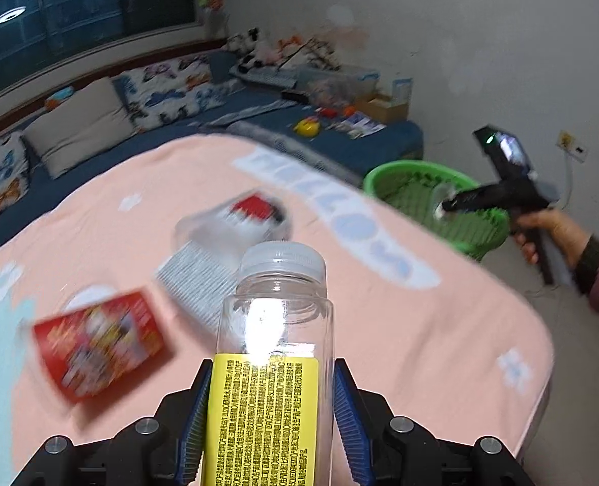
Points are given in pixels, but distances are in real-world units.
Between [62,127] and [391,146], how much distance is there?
5.827 ft

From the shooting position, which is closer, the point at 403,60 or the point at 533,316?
the point at 533,316

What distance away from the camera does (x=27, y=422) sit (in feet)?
0.576

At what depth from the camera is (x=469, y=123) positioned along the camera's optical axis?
55.10 inches

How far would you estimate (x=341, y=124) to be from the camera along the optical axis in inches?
59.93

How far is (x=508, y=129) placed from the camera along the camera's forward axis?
1255mm

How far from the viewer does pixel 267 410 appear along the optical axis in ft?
0.294

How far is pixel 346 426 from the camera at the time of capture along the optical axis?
0.288 feet

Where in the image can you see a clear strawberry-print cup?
[241, 219]

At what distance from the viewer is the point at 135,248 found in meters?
0.356

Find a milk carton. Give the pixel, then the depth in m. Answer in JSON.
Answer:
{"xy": [196, 283], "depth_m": 0.227}

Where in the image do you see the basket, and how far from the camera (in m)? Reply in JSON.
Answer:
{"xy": [399, 181], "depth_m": 0.616}

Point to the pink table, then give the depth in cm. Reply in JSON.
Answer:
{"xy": [424, 328], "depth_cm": 27.4}

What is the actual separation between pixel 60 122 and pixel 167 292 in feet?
5.995

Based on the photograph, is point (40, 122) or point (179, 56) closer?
point (40, 122)

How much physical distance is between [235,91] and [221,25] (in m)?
0.854

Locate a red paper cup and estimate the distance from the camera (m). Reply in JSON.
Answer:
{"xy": [101, 343], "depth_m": 0.189}

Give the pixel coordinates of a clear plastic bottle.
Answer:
(266, 400)

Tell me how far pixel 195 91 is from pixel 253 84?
1.473 ft

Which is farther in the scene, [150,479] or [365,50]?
[365,50]

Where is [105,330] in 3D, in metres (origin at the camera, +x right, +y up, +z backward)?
(-0.145, -0.062, -0.196)

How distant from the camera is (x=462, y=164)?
1551 mm

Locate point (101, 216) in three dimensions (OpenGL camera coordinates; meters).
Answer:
(-0.302, 0.050, -0.413)
